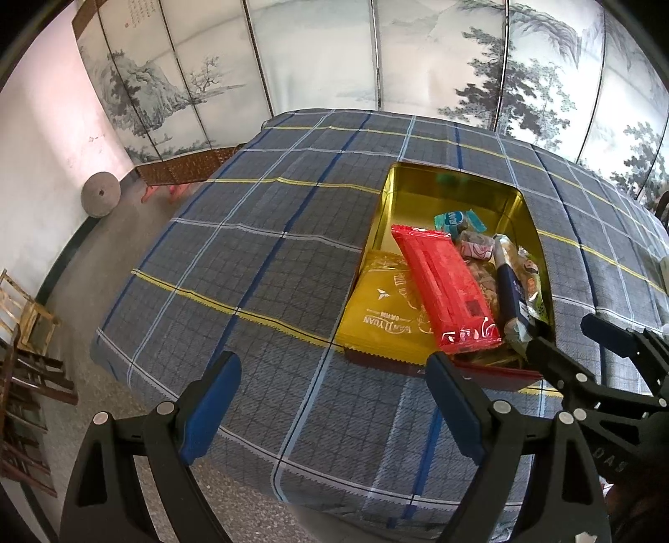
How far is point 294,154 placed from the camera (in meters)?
0.425

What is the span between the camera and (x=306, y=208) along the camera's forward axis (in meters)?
0.325

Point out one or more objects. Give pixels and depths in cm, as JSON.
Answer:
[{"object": "yellow pouch", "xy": [385, 313], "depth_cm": 17.1}]

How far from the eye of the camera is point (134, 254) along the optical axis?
133.7cm

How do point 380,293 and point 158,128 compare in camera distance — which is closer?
point 380,293

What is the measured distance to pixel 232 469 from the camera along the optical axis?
15.9 cm

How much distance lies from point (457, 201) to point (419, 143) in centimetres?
19.4

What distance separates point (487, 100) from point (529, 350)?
3.418ft

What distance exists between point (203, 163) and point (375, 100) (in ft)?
3.708

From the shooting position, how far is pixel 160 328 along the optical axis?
0.804 feet

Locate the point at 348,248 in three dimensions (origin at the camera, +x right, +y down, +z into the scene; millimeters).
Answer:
(16, -38, 279)

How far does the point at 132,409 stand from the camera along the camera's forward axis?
77.3 cm

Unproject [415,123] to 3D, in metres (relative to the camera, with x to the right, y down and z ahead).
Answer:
(0.184, -0.360, 0.476)

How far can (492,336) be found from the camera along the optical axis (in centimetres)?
14.6

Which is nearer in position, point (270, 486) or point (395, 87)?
point (270, 486)

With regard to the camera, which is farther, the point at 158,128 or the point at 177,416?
the point at 158,128

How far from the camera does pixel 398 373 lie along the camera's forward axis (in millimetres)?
198

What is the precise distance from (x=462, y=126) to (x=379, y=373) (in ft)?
1.913
